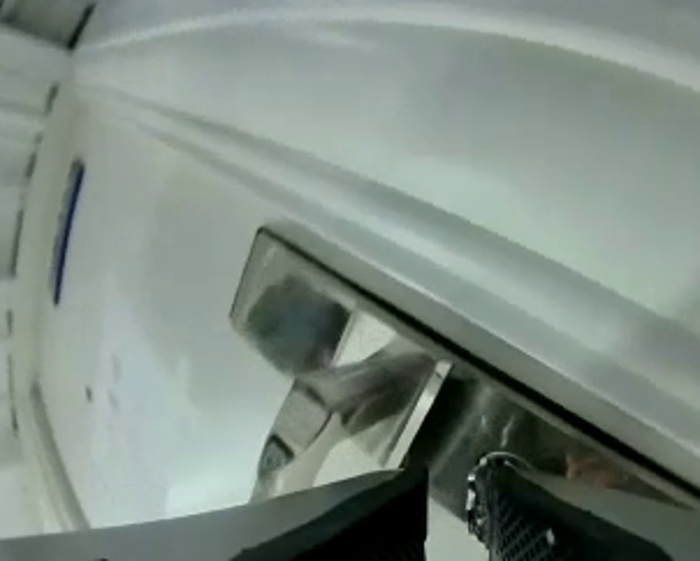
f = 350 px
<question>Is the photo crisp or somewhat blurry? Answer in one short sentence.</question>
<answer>The photo is somewhat blurry.</answer>
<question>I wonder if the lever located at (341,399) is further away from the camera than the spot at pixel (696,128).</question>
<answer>Yes.</answer>
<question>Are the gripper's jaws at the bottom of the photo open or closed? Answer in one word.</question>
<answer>Open</answer>
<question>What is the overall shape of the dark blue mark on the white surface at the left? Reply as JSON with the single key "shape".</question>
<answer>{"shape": "long thin strip"}</answer>
